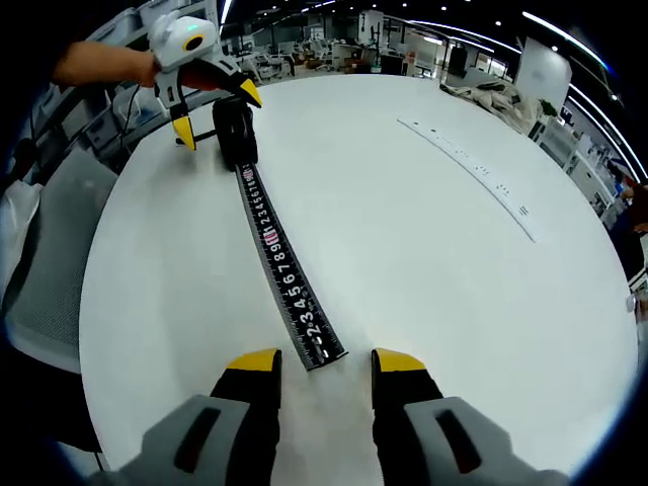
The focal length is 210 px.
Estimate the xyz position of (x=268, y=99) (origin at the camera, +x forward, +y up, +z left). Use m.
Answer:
(0.401, 0.356, 0.140)

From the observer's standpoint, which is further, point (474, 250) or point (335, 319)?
point (474, 250)

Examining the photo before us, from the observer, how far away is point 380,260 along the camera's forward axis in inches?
6.55

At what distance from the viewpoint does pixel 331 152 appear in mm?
250

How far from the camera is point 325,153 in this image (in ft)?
0.818

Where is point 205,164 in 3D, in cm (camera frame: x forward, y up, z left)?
(25.3, 12.3, 17.6)

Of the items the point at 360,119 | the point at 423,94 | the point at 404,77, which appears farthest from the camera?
the point at 404,77

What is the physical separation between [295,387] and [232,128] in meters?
0.254

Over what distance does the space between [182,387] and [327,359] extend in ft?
0.380

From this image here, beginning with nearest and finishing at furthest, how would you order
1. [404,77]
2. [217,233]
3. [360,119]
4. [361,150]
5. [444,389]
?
[444,389] < [217,233] < [361,150] < [360,119] < [404,77]

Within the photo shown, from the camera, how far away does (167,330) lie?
0.132 meters

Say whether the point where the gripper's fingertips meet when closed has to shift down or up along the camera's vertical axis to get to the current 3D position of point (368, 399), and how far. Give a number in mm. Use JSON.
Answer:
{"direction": "down", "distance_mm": 34}

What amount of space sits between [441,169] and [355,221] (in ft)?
0.511

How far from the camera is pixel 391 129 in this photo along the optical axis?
11.62 inches

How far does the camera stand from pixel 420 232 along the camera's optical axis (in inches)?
7.15

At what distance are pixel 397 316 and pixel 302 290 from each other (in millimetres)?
70

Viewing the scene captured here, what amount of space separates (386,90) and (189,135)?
50.8 centimetres

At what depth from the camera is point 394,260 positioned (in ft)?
0.545

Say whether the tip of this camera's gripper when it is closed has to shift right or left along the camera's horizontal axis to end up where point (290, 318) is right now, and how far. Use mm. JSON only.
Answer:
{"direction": "left", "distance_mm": 28}

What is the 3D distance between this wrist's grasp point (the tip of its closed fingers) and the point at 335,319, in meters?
0.022

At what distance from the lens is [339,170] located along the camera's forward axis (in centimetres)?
22.8

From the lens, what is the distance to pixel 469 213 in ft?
0.643

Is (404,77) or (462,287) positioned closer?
(462,287)

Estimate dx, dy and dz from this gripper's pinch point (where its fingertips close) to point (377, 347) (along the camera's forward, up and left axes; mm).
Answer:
(5, -4, -29)

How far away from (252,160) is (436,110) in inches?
17.34

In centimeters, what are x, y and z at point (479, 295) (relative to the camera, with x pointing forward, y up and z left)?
(14.6, -3.8, -12.9)
